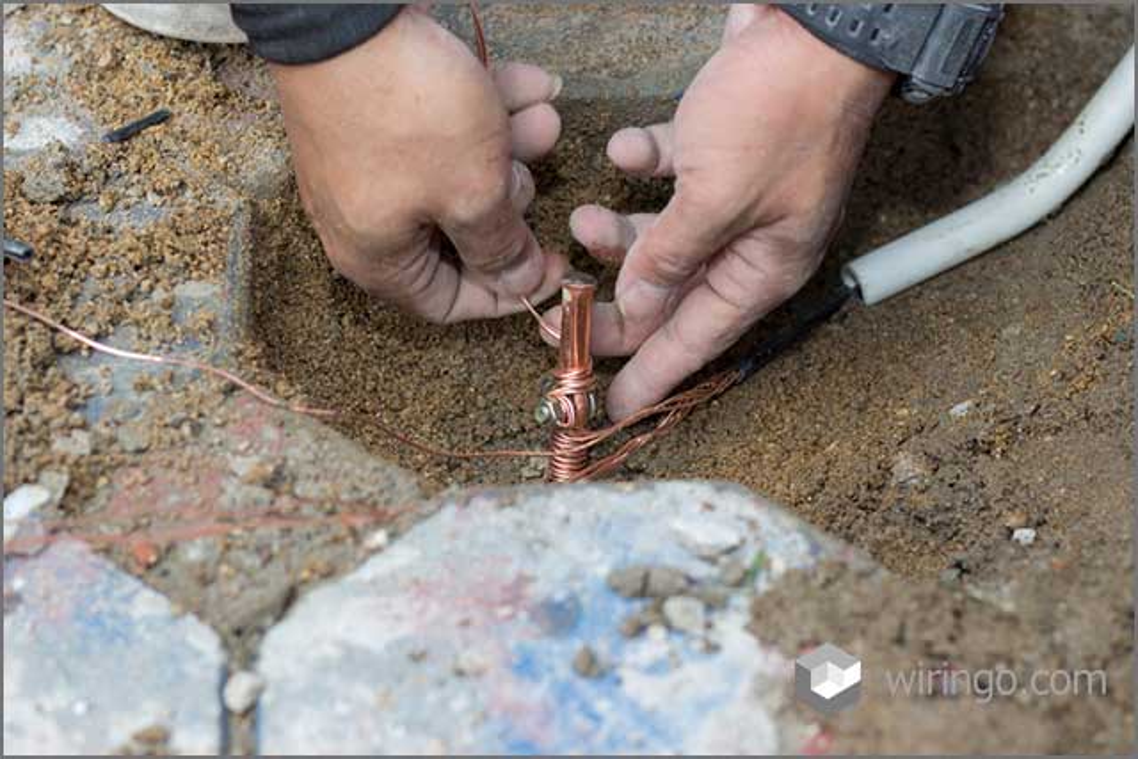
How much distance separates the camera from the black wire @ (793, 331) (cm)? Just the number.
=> 117.5
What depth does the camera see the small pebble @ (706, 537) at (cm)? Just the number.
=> 88.8
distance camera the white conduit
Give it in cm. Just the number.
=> 119.2
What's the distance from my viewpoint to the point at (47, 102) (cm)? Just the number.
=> 111.6
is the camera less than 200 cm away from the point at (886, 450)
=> Yep.
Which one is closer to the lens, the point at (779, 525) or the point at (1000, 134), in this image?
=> point at (779, 525)
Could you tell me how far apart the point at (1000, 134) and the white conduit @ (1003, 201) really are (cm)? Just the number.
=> 11.5
